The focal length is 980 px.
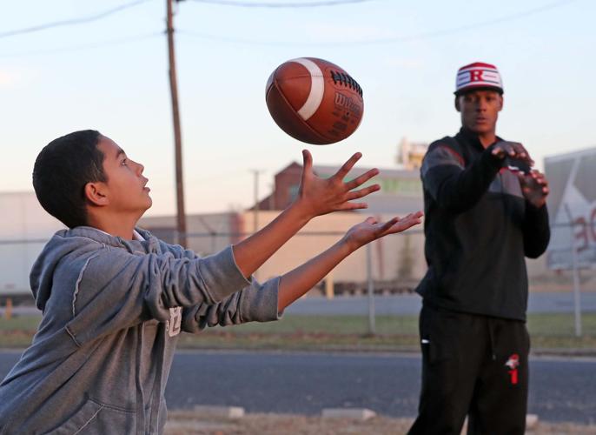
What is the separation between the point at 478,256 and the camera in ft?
16.2

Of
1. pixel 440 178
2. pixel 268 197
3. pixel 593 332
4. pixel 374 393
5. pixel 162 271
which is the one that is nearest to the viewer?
pixel 162 271

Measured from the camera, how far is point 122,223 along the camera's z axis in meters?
3.32

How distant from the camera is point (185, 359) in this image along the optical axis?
1326 cm

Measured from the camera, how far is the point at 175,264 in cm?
304

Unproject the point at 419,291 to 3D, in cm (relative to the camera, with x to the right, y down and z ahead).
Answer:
(64, 39, 518)

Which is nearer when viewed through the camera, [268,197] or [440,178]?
[440,178]

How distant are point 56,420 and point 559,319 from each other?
17.4 metres

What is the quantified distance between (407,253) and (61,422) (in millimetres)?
25422

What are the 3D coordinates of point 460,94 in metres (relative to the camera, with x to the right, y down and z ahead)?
(0.86, -0.65, 5.18)

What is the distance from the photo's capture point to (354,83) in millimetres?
3863

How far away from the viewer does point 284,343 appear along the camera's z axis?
15211 mm

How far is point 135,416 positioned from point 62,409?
0.23m

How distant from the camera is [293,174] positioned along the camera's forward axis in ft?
200

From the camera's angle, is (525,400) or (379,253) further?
(379,253)

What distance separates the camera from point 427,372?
500 cm

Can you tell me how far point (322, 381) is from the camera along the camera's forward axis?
10602mm

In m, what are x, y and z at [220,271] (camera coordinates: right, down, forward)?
(-0.23, 0.16, 2.95)

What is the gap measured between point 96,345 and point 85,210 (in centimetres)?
45

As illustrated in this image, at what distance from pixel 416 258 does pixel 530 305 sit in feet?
14.0

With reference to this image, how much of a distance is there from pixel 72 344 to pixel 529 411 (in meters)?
6.07

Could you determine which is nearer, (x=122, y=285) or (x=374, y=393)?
(x=122, y=285)

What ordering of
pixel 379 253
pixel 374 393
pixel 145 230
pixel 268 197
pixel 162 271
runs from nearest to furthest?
pixel 162 271 → pixel 145 230 → pixel 374 393 → pixel 379 253 → pixel 268 197
